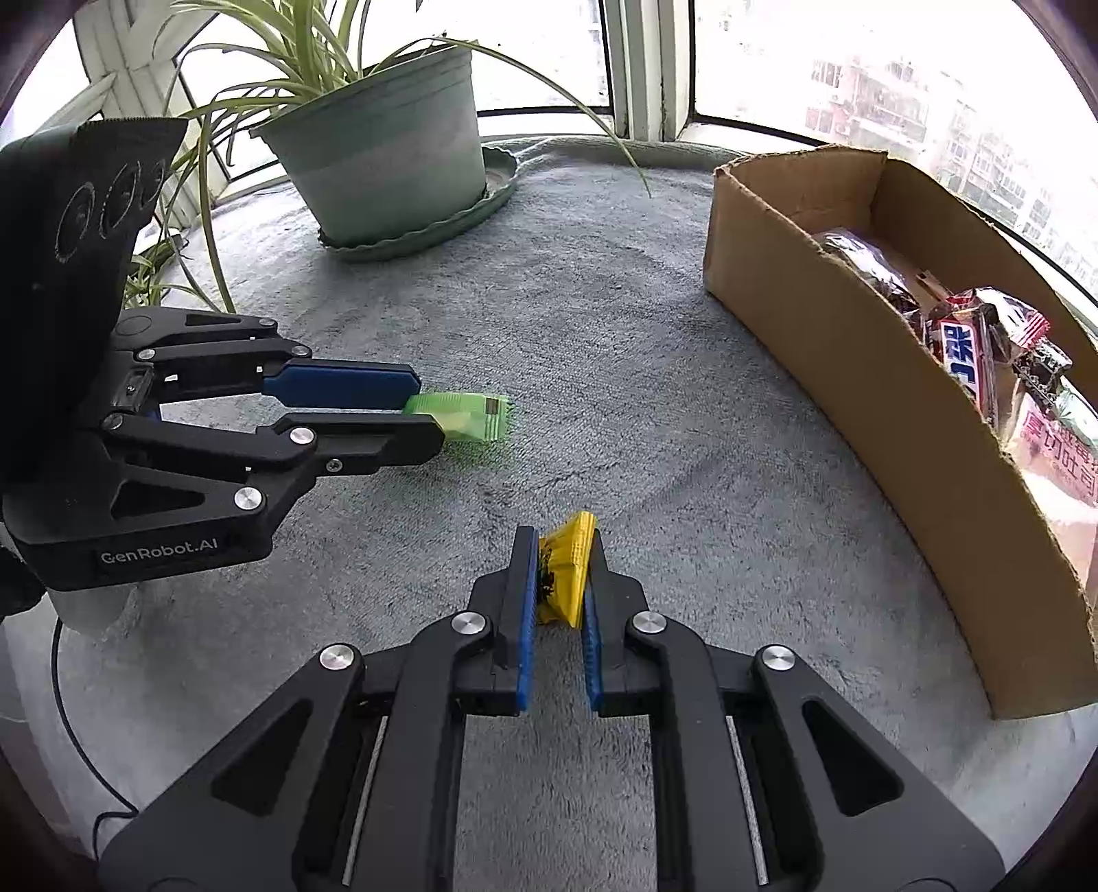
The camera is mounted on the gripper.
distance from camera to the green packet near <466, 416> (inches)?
About 6.0 inches
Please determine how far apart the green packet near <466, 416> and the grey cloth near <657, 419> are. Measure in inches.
About 2.7 inches
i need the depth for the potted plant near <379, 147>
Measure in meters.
About 0.173 meters
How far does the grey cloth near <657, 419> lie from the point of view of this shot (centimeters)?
About 15.1 centimeters
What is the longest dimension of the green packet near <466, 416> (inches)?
About 1.6 inches
